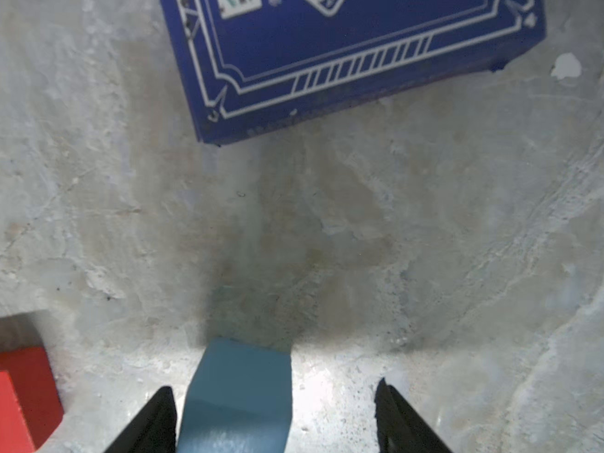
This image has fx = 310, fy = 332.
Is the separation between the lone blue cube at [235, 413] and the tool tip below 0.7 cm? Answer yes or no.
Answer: No
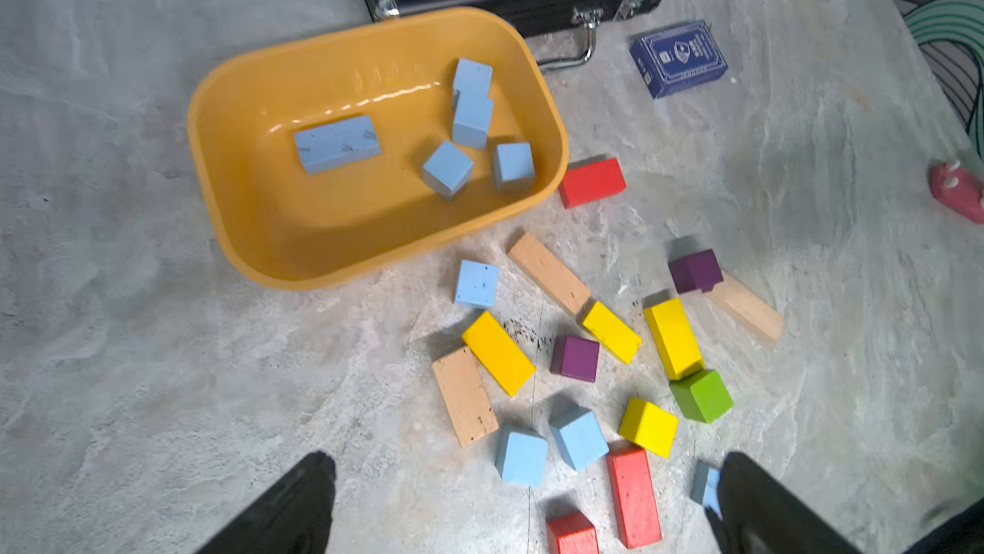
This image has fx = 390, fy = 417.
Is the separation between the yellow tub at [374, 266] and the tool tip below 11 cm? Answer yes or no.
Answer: No
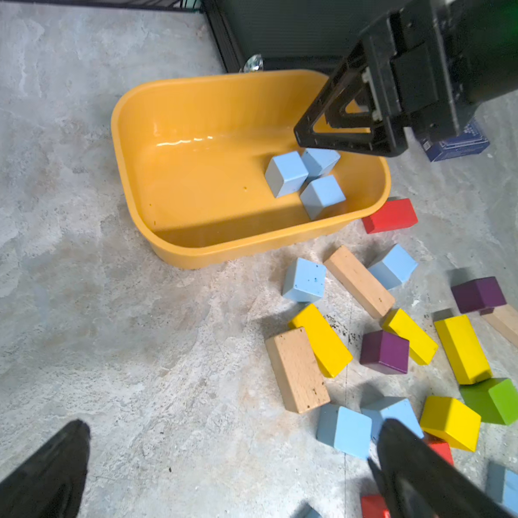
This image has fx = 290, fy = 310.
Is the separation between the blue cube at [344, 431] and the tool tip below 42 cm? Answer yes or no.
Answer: Yes
